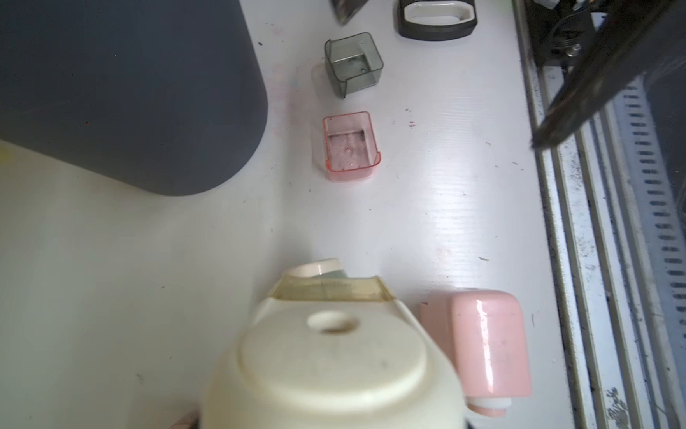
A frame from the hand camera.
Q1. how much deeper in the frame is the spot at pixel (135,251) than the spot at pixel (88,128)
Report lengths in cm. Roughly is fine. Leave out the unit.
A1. 13

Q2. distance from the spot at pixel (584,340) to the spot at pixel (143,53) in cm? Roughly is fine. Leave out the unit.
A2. 41

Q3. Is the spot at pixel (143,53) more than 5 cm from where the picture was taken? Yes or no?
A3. yes

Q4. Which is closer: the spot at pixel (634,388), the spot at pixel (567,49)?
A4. spot at pixel (634,388)

